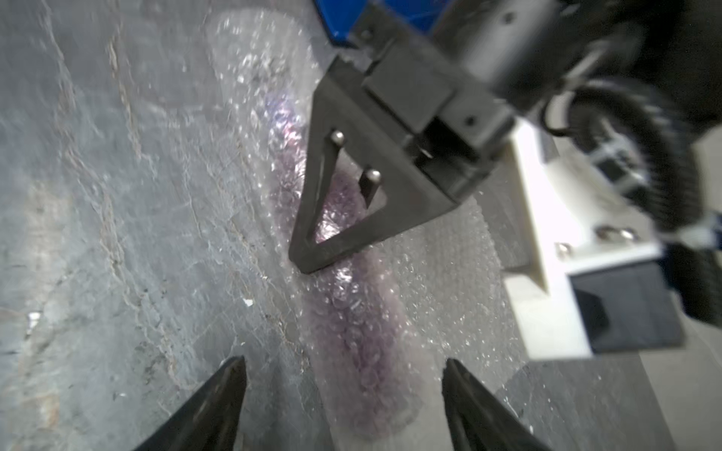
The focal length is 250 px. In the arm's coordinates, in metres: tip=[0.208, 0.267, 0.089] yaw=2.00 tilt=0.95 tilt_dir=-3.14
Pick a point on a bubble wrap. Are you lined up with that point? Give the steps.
Bubble wrap: pixel (407, 306)
Going straight down, the gripper lands at: (289, 353)
Offset right in the image ≈ 0.096 m
Offset up in the image ≈ 0.031 m
Image right, in the arm's axes = (cos(yaw), sin(yaw)) = (cos(2.00), sin(2.00)) = (-0.416, 0.909)
Image up, in the arm's axes = (-sin(yaw), cos(yaw)) = (-0.909, -0.416)
Move = offset right × image right + offset up × image up = 0.096 × (-0.416, 0.909) + 0.031 × (-0.909, -0.416) = (-0.068, 0.074) m
Goal = tip + move = (0.208, 0.267) + (-0.068, 0.074) = (0.140, 0.341) m
Distance to move = √((-0.068)² + 0.074²) = 0.100 m
Lined up (within 0.02 m)? 0.100 ≥ 0.02, so no
